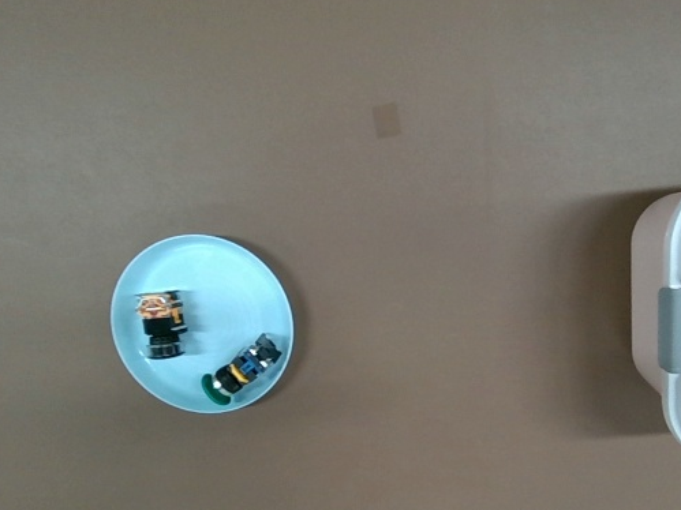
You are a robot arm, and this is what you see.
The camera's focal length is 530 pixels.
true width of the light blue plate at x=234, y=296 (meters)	0.184
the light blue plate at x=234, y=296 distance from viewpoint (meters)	0.540
